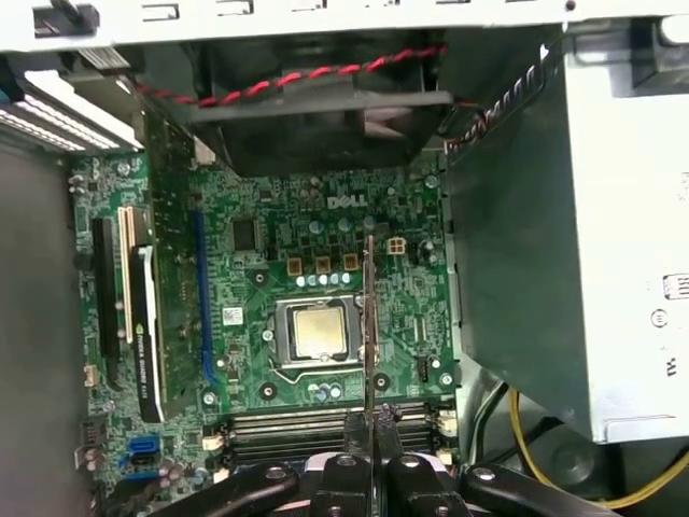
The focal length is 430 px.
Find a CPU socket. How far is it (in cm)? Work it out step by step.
Location: (317, 329)
Edge pixels: (315, 298), (320, 366)
Size in the image = sqrt((320 - 315)**2 + (366 - 298)**2) = 68 px
True size ~ 4.5 cm
Depth = focal length * true size / size in the image = 430 * 4.5 / 68 = 28.5 cm
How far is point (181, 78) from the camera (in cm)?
15.2
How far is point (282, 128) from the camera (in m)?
0.173
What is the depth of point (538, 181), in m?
0.170
